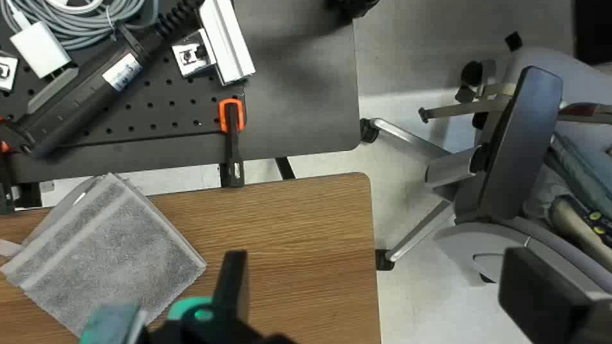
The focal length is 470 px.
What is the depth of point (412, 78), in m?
1.49
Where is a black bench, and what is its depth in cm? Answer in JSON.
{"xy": [303, 111], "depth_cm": 63.2}
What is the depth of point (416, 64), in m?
1.49
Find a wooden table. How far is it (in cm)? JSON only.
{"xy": [298, 240], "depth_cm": 65.3}
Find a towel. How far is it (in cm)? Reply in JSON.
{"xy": [108, 259], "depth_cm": 56.0}
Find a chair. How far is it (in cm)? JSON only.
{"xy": [513, 137], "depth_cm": 80.3}
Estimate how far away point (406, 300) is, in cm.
167.0
